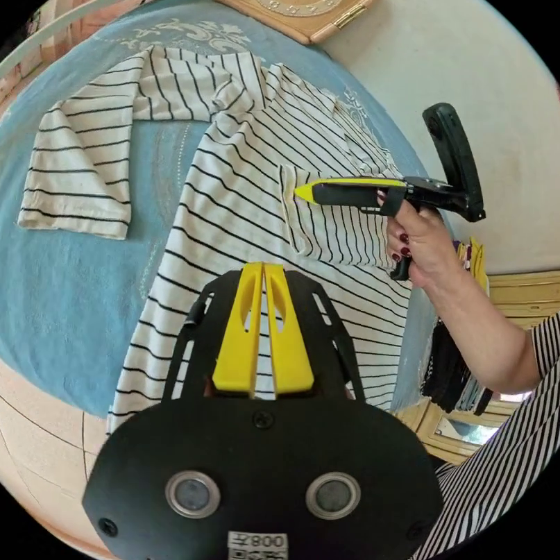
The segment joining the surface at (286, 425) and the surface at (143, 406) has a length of 159 millimetres.
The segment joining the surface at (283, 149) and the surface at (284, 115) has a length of 63 millimetres.
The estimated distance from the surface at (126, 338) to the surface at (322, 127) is 375 millimetres.
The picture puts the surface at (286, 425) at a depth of 47 millimetres.
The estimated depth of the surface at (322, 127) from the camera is 253 millimetres.
